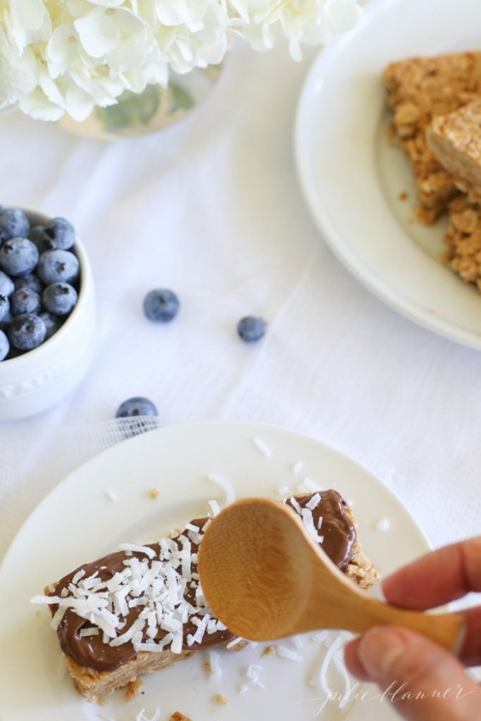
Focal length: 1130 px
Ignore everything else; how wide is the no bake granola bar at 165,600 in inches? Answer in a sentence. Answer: My estimate is 1.7 inches.
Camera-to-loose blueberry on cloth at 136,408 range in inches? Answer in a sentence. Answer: It's 20.0 inches away.
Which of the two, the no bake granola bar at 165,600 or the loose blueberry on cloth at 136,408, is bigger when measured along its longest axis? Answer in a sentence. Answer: I'd go with the no bake granola bar.
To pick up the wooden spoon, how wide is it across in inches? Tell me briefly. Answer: Something like 1.6 inches.
